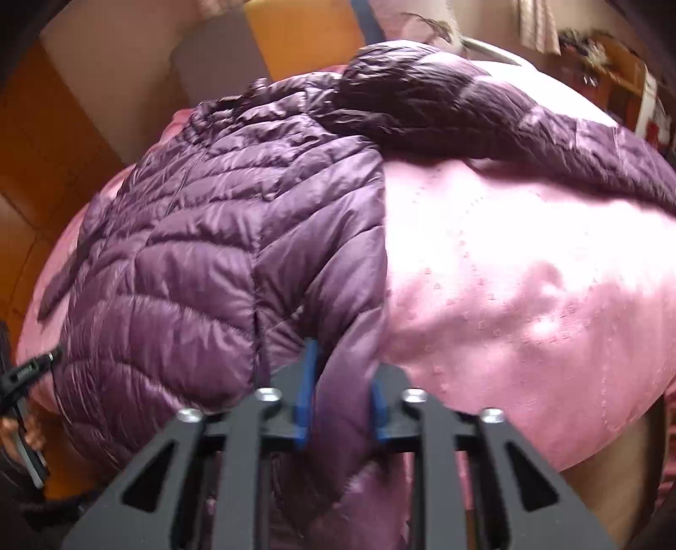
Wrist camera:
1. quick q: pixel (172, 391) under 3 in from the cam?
No
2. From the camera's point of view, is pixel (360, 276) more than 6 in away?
No
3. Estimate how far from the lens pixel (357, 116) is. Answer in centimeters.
22.4 cm
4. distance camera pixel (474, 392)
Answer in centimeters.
12.2 cm
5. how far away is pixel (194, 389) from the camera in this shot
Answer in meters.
0.120 m
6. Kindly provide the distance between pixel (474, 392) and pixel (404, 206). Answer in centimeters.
13.9 cm
